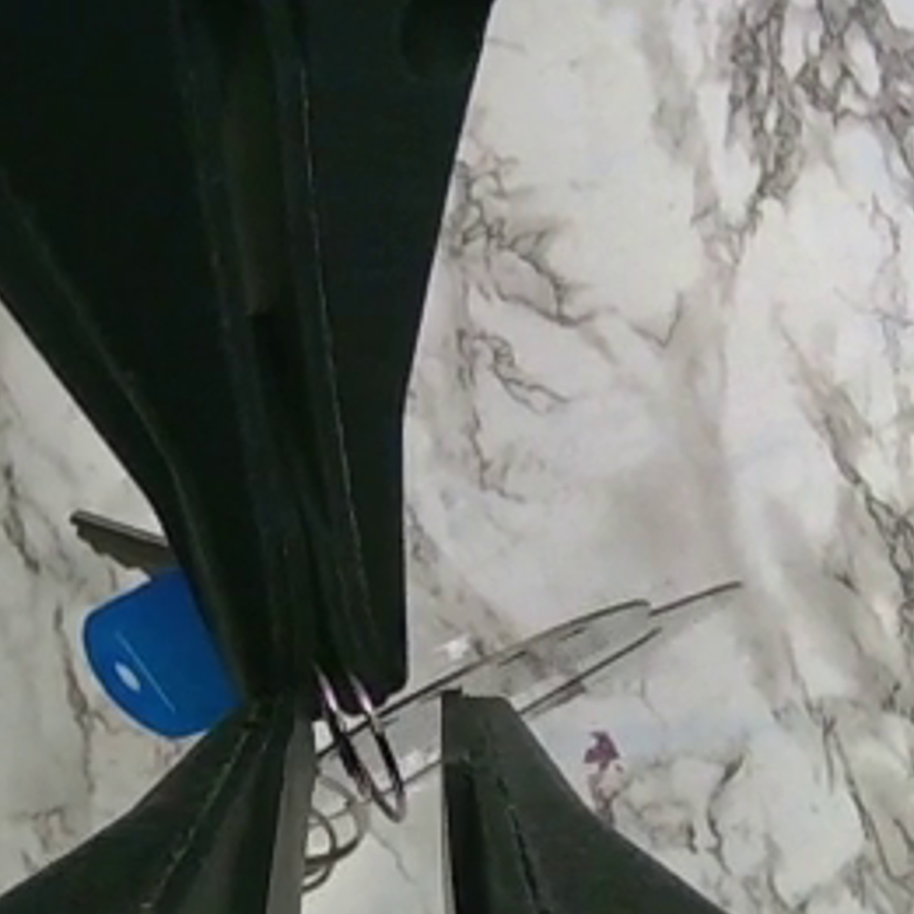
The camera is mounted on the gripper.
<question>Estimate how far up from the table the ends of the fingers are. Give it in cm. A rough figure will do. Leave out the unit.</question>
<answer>20</answer>
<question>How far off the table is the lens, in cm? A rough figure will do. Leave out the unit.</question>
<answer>35</answer>
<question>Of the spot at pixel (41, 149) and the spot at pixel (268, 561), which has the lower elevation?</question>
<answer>spot at pixel (268, 561)</answer>
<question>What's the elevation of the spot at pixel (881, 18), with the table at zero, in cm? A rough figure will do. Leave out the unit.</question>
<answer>0</answer>
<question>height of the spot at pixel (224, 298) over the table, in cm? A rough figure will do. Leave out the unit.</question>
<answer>24</answer>
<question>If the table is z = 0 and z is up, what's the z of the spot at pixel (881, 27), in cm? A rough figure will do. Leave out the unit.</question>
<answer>0</answer>
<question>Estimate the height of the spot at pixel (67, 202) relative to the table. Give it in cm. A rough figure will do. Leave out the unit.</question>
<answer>25</answer>
